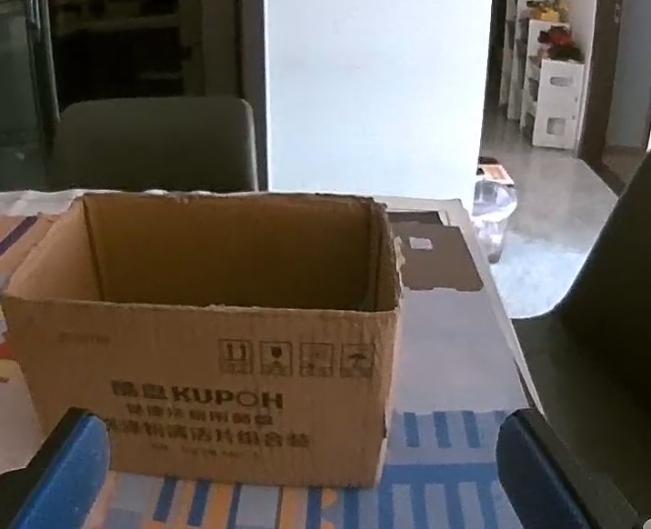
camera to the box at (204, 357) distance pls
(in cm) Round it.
About 29cm
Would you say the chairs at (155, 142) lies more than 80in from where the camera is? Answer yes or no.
No
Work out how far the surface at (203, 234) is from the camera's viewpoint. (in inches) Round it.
About 16in
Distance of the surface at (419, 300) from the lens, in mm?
About 562mm
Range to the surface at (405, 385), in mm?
About 450mm
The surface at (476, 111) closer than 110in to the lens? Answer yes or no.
Yes
